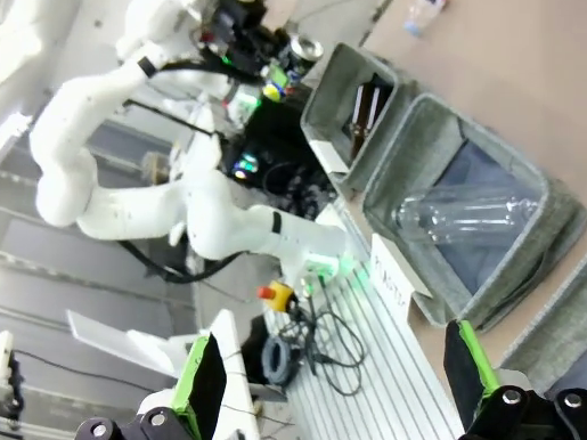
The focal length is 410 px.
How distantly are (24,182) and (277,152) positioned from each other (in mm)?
3303

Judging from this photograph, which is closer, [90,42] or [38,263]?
[38,263]

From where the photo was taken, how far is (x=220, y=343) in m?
1.242

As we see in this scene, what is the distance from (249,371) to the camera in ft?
3.927

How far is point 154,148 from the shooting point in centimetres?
618.3

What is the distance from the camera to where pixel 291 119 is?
2120 millimetres

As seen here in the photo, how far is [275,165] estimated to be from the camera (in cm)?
250.4

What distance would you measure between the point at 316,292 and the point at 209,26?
69.5cm

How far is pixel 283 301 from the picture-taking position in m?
1.155

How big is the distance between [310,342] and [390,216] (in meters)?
0.488

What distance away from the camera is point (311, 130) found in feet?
3.115

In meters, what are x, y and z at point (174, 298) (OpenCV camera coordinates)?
(-1.282, 0.827, 4.312)

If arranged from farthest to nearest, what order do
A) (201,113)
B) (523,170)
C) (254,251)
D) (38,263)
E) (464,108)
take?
(38,263)
(201,113)
(254,251)
(464,108)
(523,170)

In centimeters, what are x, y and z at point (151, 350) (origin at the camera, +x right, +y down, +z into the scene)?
(-38.7, 34.6, 104.1)

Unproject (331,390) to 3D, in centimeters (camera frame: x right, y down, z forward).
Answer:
(8.6, 40.3, 92.8)

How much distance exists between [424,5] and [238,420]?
1104mm

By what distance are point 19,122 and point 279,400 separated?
501.8 centimetres

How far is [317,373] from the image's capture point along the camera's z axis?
98.9 centimetres

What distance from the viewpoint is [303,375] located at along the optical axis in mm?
1031

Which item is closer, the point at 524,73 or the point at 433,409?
the point at 524,73

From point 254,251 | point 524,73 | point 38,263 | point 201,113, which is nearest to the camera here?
point 524,73

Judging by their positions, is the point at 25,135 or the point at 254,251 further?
the point at 25,135

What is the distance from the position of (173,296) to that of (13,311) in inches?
70.21
